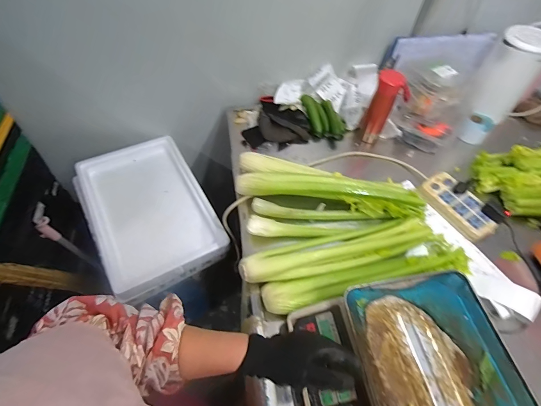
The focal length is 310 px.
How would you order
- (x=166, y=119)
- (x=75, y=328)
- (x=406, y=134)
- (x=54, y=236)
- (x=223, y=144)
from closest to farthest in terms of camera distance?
(x=75, y=328)
(x=54, y=236)
(x=406, y=134)
(x=223, y=144)
(x=166, y=119)

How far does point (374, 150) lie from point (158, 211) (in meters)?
0.68

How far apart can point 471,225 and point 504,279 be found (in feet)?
0.43

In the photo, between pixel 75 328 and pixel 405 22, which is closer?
pixel 75 328

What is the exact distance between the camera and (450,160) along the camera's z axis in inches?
38.94

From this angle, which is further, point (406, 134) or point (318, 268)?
point (406, 134)

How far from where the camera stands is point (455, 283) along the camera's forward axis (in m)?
0.56

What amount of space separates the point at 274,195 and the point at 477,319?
46.0 cm

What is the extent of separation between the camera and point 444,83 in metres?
0.81

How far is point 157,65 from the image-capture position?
1.08 m

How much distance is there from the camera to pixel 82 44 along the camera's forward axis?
88.2 cm

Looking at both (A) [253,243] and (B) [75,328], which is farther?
(A) [253,243]

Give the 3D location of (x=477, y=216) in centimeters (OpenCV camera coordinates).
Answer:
(49.2, 3.3, 73.1)

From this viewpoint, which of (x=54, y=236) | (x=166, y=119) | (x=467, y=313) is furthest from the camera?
(x=166, y=119)

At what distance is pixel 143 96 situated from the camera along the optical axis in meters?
1.11

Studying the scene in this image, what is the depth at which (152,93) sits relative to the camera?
3.682 ft

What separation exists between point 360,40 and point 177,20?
591mm

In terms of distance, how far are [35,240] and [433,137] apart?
3.909ft

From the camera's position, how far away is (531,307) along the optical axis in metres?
0.61

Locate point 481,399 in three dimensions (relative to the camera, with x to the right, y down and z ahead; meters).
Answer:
(0.316, 0.294, 0.462)

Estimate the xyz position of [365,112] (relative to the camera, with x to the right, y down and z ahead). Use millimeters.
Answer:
(267, -254, 866)

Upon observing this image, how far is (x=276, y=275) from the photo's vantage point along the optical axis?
60.1 centimetres

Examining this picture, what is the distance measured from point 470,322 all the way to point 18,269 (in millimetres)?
995
